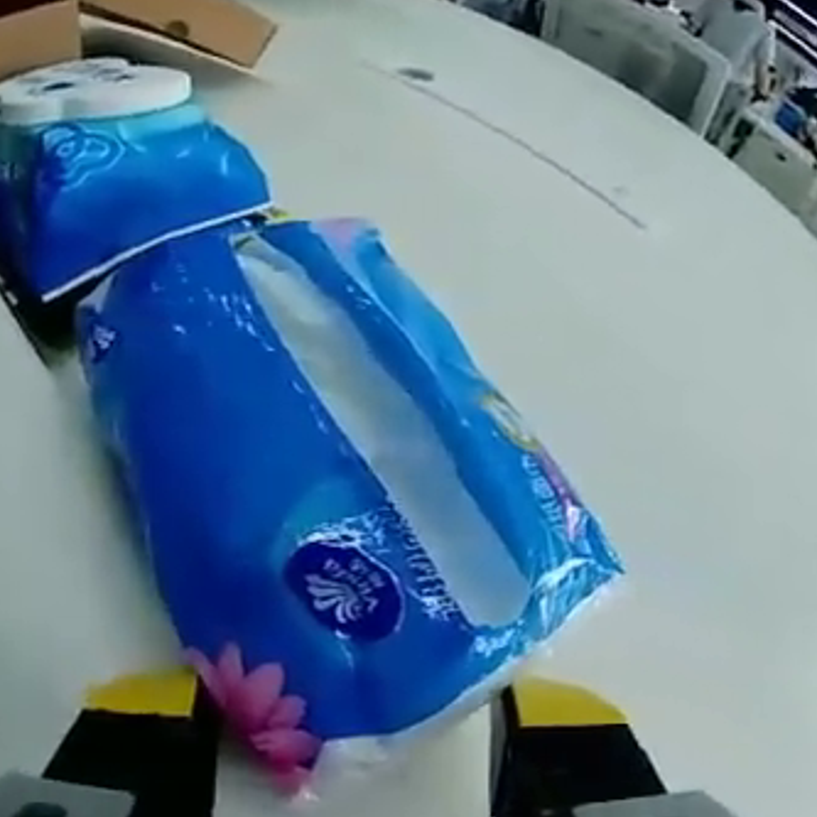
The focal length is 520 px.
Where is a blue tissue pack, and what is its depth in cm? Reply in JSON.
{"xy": [366, 536], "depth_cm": 8.6}
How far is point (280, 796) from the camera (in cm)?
10.5
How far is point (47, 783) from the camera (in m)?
0.053
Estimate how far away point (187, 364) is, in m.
0.102
